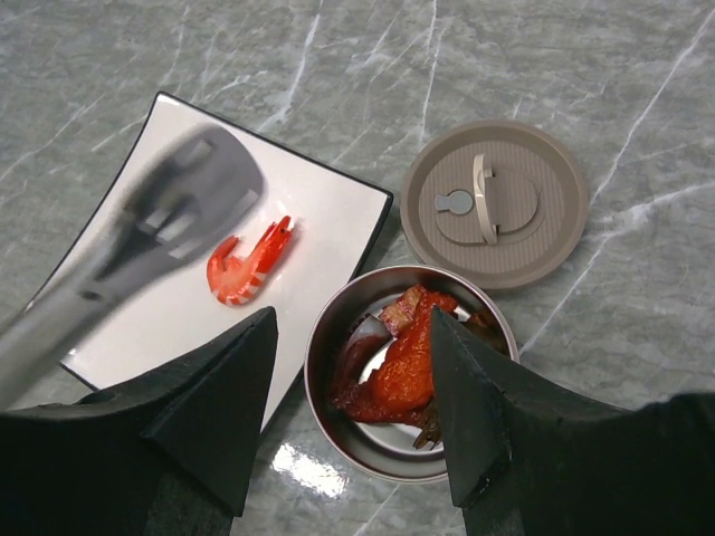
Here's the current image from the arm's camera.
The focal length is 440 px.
If the arm is centered on the greyish-brown lid near (495, 198) and needs to be centered on the food near (235, 278), does it move right or left in the camera view?
=> left
Would a person facing the camera need to reach to their left to get the food near (235, 278)?
=> no
Which side should I shove the greyish-brown lid near (495, 198) from, right or left, so it slides out of the frame across the closer side edge?
=> left
